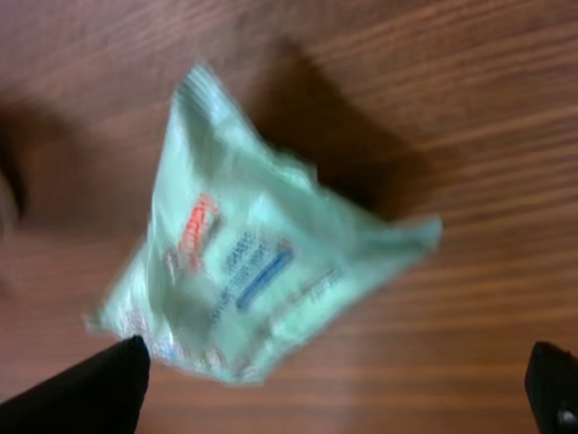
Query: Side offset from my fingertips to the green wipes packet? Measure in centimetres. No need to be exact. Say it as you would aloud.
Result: left two centimetres
